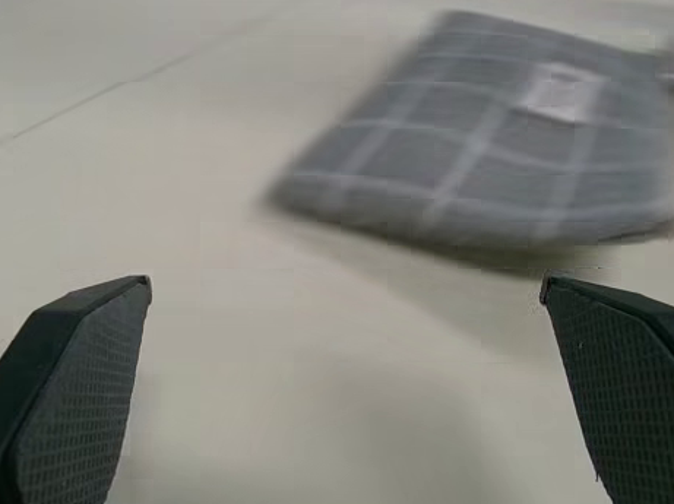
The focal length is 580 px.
Say how far the point seen at (499, 130) is from the point at (157, 70). (Unit: mm) A rough figure will do.
189
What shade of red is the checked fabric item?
It's grey, not red.
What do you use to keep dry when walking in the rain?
An umbrella or raincoat
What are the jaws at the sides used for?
They are used for gripping and holding objects.
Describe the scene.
A grey fabric item with pale checked lines and a small whitish patch lies on a pale surface, looking blurred. Two dark, textured gripper jaws show at the left and right edges. A thin dark line crosses the surface at the upper left.
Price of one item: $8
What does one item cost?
$8
